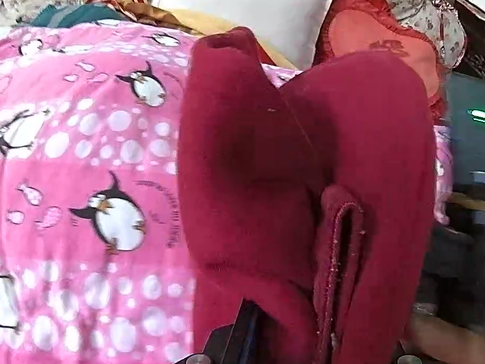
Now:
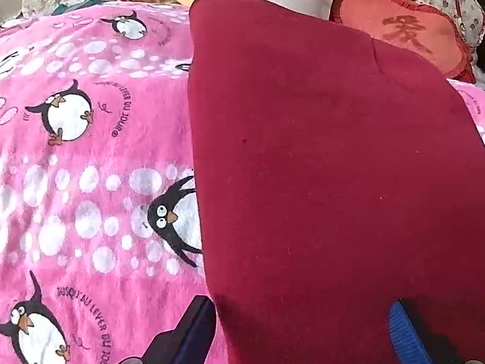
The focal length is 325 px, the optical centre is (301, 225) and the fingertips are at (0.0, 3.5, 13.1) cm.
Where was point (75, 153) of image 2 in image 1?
[134, 262]
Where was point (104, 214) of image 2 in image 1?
[169, 315]
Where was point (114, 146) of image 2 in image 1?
[172, 257]
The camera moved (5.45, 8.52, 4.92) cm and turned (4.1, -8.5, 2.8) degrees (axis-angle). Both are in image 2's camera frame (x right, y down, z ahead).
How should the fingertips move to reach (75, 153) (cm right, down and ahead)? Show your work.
In image 1: (134, 262)
Lens distortion: too large to triangulate
Depth ≈ 15.3 cm
Right of the camera ≈ -13.2 cm
Down from the camera ≈ -4.2 cm
From the fingertips = (right, down, depth) − fingertips = (-13.2, -4.2, 15.3) − (0.0, 3.5, 13.1) = (-13.2, -7.7, 2.2) cm
If I closed now, would that point be between the fingertips? no
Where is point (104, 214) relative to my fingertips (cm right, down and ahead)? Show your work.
In image 1: (169, 315)
Lens distortion: too large to triangulate
Depth ≈ 15.6 cm
Right of the camera ≈ -10.8 cm
Down from the camera ≈ -0.6 cm
From the fingertips = (right, down, depth) − fingertips = (-10.8, -0.6, 15.6) − (0.0, 3.5, 13.1) = (-10.8, -4.1, 2.5) cm
If I closed now, would that point be between the fingertips? no
